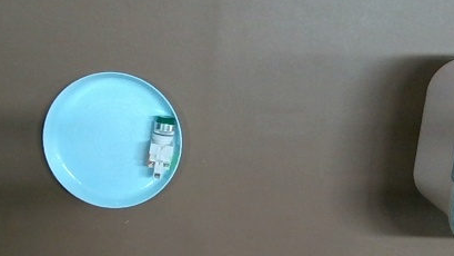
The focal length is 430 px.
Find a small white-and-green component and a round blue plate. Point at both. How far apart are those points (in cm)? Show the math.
Small white-and-green component: at (161, 149), depth ≈ 55.8 cm
Round blue plate: at (89, 149), depth ≈ 59.0 cm
Difference across the image ≈ 10.0 cm
Depth difference = 59.0 - 55.8 = 3.2 cm
Total distance = sqrt(difference across the image^2 + depth difference^2) = sqrt(10.0^2 + 3.2^2) = 10.5 cm
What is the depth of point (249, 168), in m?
0.60
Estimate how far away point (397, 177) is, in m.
0.60
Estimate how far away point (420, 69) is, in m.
0.57
